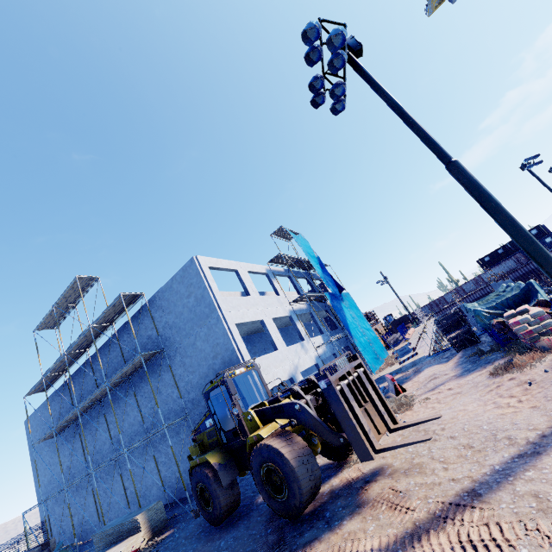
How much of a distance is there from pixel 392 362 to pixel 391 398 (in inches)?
436

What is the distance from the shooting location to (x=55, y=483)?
23.8 meters

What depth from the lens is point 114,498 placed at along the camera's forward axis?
19406 mm

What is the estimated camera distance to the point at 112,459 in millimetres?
17828

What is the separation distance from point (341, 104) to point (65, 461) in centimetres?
3227

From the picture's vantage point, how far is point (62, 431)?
73.5 feet

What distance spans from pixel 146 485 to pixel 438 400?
18501 millimetres

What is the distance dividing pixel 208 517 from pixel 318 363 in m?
12.3

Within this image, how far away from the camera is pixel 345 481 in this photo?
764 cm

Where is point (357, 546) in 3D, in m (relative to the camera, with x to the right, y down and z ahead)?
(1.47, 4.86, 4.96)

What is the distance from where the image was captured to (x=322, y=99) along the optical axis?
34.0 ft

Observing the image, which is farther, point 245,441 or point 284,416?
point 245,441

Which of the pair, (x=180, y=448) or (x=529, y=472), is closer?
(x=529, y=472)

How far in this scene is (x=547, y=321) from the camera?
348 inches

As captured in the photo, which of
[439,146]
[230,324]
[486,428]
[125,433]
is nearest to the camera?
[486,428]

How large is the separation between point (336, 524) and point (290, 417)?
2.57 m

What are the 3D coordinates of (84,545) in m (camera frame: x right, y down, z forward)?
(-13.62, 19.13, 19.59)

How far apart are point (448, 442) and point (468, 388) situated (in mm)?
3647

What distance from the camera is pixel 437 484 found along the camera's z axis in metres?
5.50

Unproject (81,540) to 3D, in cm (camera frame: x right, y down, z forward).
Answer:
(-1499, 2037, 2127)

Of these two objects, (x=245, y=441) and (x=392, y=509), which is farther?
(x=245, y=441)

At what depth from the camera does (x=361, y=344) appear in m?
24.7

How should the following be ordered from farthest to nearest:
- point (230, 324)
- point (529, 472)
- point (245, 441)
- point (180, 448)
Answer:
point (180, 448) > point (230, 324) > point (245, 441) > point (529, 472)
